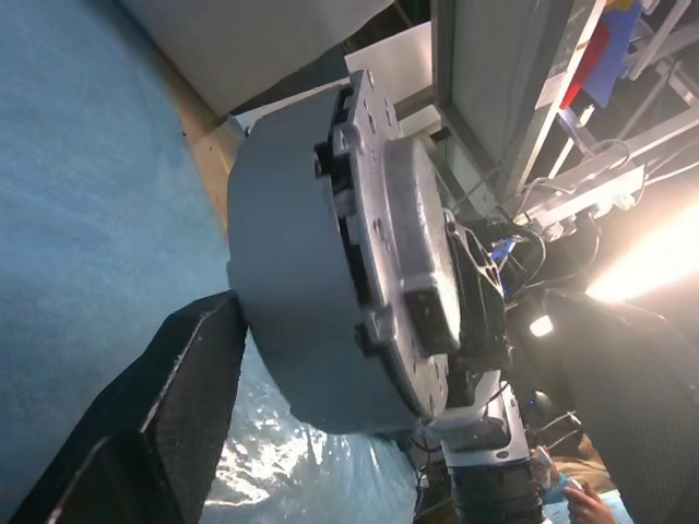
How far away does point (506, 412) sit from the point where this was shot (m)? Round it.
0.30m
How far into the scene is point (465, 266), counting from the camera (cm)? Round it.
14cm
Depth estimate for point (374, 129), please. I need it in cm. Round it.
10cm
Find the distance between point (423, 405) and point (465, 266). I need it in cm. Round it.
7cm
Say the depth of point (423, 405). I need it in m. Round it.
0.09m
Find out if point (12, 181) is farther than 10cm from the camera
yes
